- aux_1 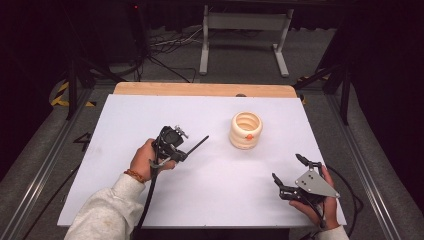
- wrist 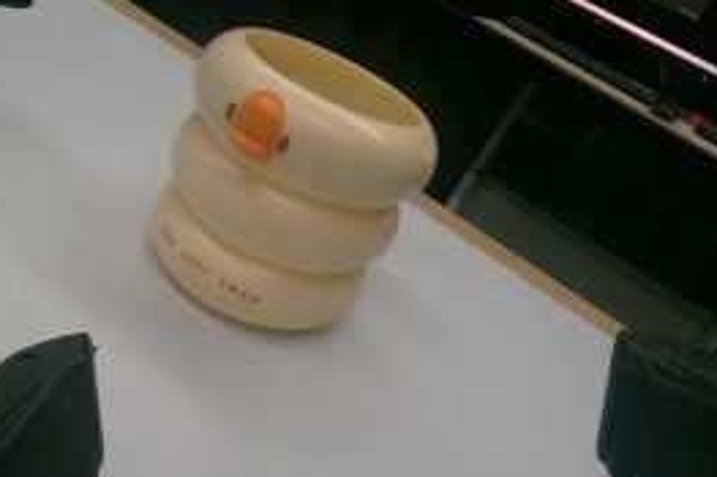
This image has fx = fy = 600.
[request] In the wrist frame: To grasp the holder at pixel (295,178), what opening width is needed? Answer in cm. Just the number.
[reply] 9.6
